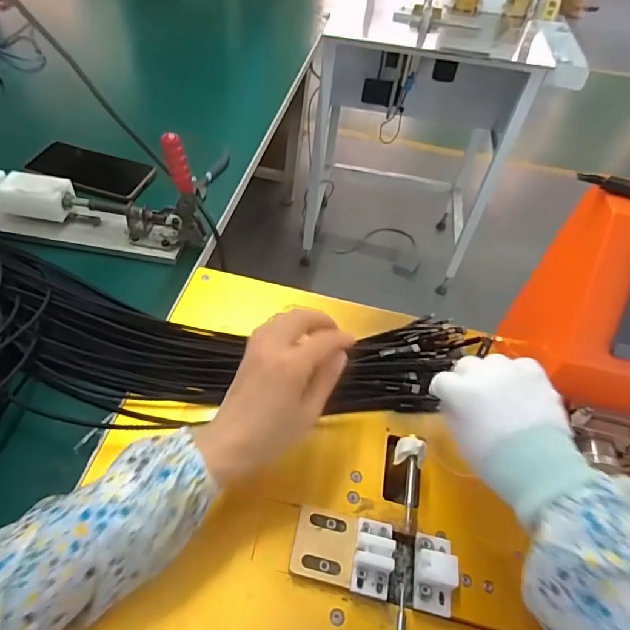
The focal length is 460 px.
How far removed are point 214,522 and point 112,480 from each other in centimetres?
10.3

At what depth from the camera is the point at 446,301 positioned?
1593 millimetres

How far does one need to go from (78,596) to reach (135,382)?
19.2cm

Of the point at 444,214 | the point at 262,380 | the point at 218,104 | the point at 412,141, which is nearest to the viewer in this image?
the point at 262,380

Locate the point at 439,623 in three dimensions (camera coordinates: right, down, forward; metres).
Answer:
(0.087, 0.216, 0.329)

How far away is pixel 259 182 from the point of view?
5.891 feet

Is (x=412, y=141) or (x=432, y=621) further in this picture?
(x=412, y=141)

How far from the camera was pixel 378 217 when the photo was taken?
186.9cm

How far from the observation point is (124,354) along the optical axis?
428 millimetres

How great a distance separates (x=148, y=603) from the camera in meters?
0.310

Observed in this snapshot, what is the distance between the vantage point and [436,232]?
1865mm

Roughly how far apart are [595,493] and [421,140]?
2415mm

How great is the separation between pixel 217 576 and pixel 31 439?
0.198 metres

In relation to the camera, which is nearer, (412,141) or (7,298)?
(7,298)

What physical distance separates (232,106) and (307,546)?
154.5 cm

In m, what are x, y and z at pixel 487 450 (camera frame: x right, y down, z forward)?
(0.113, 0.089, 0.309)

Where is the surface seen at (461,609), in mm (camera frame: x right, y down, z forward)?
(101, 205, 327)

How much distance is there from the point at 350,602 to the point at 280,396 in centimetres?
15.9

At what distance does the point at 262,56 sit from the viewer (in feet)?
4.774

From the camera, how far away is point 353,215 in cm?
185.1

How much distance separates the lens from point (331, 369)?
339 millimetres

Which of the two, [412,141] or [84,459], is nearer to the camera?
[84,459]

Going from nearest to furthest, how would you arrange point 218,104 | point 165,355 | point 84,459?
point 84,459 < point 165,355 < point 218,104
